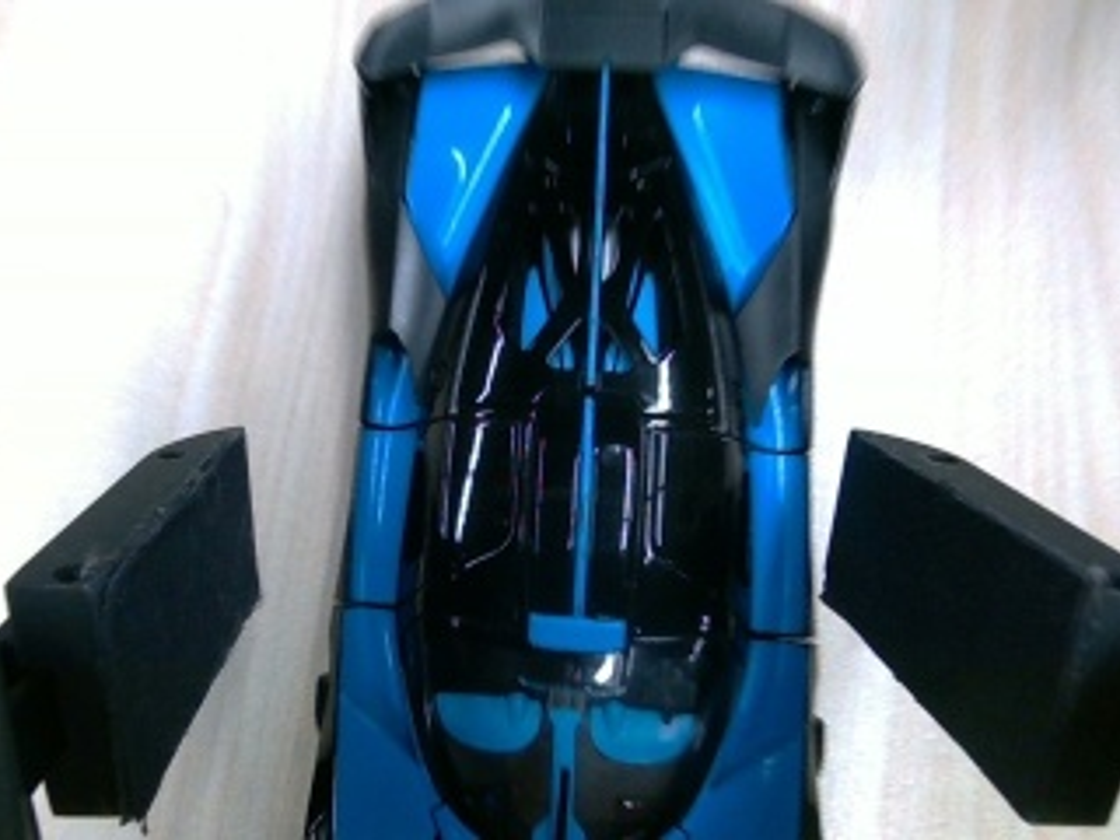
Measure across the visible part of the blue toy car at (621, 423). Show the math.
Physical span ≈ 6.0 cm
Edge pixels: (367, 409), (807, 434)
Apparent span = √((807 − 367)² + (434 − 409)²) = 441 px
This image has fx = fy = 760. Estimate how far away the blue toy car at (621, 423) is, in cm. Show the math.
Distance from the camera = focal length × physical span / apparent span = 760 × 6.0 / 441 = 10.3 cm
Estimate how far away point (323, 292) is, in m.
0.13
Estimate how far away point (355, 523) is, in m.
0.11
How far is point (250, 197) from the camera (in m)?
0.14
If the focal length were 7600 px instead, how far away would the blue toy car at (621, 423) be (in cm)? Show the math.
Distance from the camera = focal length × physical span / apparent span = 7600 × 6.0 / 441 = 103.4 cm
